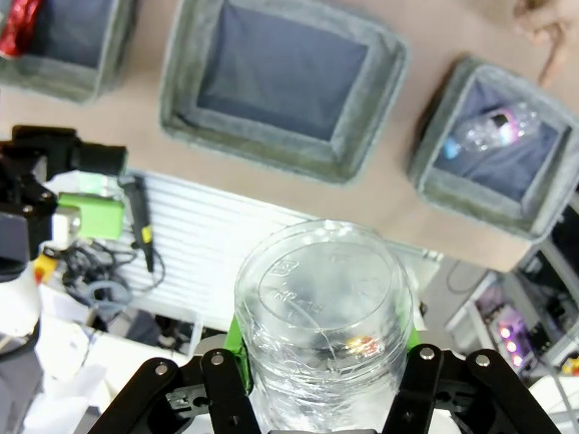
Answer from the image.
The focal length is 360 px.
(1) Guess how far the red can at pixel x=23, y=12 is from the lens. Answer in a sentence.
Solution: Its depth is about 37.2 centimeters.
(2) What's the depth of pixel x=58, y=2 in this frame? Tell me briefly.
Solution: Close to 40.9 centimeters.
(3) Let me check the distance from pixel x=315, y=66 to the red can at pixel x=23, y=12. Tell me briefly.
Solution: About 44.4 centimeters apart.
